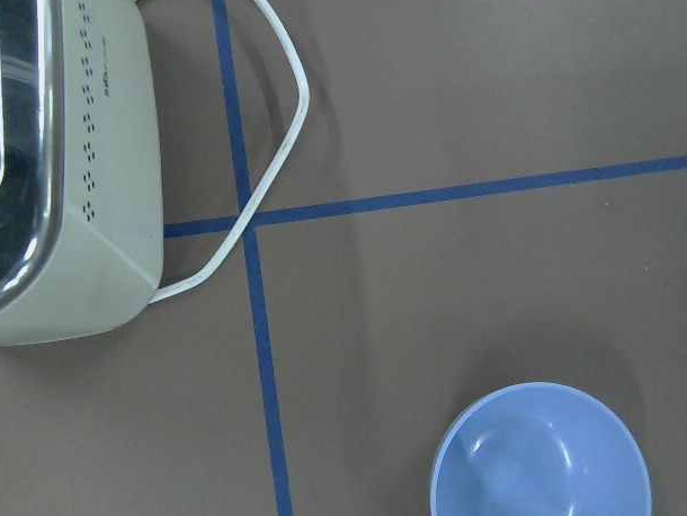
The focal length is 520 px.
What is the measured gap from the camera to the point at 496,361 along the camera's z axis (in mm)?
377

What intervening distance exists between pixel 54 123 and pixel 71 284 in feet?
0.23

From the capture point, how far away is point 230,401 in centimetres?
35.9

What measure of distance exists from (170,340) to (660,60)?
0.43m

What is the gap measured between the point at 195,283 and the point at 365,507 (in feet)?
0.63

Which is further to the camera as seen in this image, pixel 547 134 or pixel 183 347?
pixel 547 134

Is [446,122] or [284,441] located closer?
[284,441]

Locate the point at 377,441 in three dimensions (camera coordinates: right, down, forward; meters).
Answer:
(0.024, 0.128, 0.363)

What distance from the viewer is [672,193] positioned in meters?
0.40

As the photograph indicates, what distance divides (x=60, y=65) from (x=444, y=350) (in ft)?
0.94

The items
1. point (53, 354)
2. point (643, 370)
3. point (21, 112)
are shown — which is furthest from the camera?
point (643, 370)

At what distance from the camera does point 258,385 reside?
0.36 meters

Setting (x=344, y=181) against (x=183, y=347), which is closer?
(x=183, y=347)

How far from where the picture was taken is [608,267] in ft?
1.28

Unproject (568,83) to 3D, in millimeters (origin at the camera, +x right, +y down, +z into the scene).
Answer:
(176, -136, 409)

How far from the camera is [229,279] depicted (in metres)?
0.37

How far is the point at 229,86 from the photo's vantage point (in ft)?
1.28

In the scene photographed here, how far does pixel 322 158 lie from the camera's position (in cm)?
38.7

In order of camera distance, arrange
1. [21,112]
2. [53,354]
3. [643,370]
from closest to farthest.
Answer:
[21,112] < [53,354] < [643,370]

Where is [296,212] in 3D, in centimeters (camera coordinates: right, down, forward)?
(-3.4, -3.3, 38.1)

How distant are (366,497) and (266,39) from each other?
34.0 centimetres

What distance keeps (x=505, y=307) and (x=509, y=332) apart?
0.02 m

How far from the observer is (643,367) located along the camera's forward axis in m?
0.38
